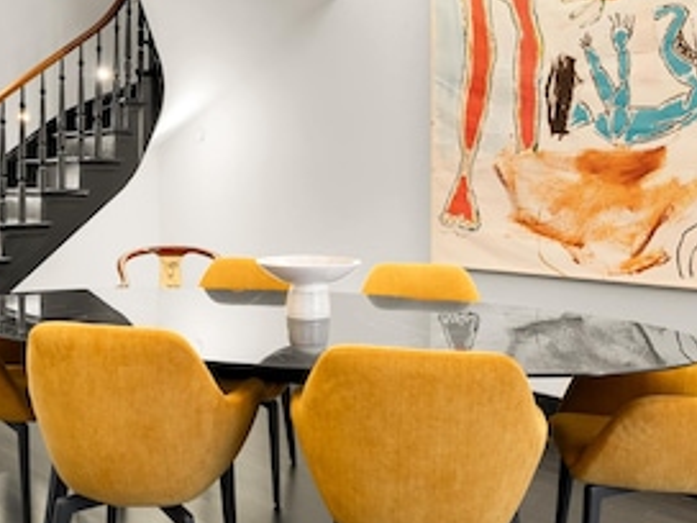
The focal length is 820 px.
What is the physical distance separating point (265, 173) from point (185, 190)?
791 millimetres

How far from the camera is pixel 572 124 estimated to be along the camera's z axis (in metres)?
3.84

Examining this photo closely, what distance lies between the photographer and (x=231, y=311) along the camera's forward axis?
2687 mm

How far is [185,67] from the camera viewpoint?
17.4 feet

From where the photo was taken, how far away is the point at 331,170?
15.7 ft

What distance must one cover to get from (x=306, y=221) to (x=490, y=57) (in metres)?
1.50

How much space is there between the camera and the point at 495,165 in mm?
4073

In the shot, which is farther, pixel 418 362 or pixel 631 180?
pixel 631 180

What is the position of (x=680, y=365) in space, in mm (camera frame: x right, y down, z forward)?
(706, 221, 1957)

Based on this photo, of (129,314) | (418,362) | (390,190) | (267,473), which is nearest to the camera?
(418,362)

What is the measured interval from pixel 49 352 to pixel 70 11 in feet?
15.9

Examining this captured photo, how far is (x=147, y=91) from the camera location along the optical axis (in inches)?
223

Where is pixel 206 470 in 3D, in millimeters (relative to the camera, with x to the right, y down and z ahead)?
(-343, 491, 1928)

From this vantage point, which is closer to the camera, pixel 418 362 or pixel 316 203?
pixel 418 362

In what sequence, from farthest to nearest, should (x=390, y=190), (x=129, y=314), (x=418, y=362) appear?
1. (x=390, y=190)
2. (x=129, y=314)
3. (x=418, y=362)

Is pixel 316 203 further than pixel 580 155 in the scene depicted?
Yes

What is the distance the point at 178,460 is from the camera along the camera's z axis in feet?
6.11

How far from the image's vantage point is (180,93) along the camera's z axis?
543 cm

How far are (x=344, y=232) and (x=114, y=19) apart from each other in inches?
101

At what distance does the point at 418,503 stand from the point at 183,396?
55 cm

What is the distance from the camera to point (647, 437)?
2.11 m

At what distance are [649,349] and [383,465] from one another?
0.79 metres

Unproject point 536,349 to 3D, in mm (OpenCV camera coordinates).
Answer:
(427, 203, 2046)
